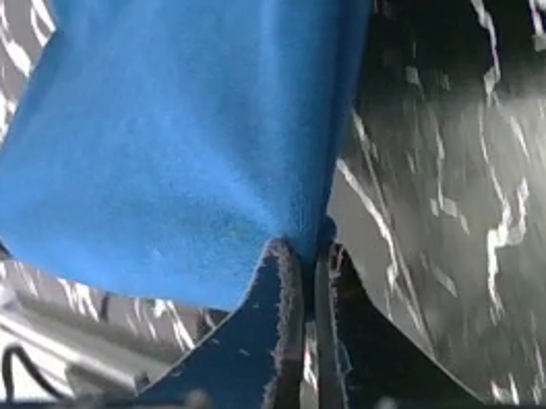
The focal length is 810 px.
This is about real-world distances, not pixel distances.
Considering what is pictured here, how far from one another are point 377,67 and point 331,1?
6.3cm

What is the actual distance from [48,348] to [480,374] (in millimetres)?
494

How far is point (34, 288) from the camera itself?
2.149 feet

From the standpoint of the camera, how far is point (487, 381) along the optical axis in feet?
0.821

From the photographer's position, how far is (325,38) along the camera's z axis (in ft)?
0.547

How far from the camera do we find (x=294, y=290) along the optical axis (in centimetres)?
12.0

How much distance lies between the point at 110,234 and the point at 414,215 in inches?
3.51

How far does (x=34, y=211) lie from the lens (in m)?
0.279

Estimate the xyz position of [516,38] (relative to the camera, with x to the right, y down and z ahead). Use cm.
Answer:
(5.7, -3.9, 18.5)

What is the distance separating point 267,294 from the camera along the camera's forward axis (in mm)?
118

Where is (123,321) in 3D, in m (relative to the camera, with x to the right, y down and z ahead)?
(-0.092, 0.071, 0.510)

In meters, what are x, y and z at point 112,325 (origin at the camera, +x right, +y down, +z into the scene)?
(-0.103, 0.077, 0.534)

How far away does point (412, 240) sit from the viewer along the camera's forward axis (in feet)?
0.819

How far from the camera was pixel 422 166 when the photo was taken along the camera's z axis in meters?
0.230

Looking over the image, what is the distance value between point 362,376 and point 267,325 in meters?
0.020

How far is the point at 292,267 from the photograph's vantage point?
132mm
